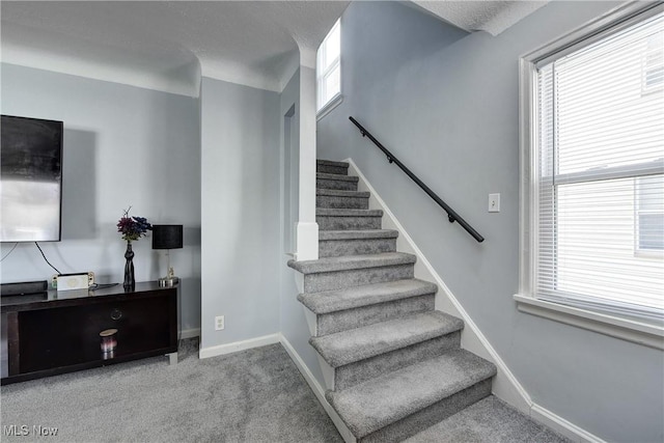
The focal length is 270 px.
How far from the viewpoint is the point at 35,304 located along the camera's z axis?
70.7 inches

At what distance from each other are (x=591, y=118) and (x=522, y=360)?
135cm

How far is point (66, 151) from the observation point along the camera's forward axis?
2.31 m

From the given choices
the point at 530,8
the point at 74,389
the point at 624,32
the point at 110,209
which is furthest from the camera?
the point at 110,209

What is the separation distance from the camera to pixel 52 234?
2.02 m

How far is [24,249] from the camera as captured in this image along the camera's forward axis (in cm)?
217

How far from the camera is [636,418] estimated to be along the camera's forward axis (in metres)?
1.20

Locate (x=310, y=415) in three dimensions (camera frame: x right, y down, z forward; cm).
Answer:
(-12, 112, 158)

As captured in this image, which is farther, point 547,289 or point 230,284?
point 230,284

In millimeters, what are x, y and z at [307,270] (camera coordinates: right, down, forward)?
(-164, 327, 1840)

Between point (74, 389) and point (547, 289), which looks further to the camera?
point (74, 389)

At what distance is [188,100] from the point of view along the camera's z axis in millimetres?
2723

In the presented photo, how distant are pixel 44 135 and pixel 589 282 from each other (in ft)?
11.7

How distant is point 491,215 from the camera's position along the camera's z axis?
1759mm

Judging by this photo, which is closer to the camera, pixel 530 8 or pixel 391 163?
pixel 530 8

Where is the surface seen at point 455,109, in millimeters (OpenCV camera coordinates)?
(907, -820, 2008)

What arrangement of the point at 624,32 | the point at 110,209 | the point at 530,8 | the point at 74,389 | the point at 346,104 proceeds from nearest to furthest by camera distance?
the point at 624,32 < the point at 530,8 < the point at 74,389 < the point at 110,209 < the point at 346,104

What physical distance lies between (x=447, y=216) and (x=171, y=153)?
8.42 feet

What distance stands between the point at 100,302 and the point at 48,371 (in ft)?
1.70

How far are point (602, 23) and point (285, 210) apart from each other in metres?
2.28

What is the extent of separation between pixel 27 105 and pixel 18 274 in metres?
1.35

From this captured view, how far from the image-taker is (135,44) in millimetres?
2076

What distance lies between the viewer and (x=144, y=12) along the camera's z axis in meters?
1.75
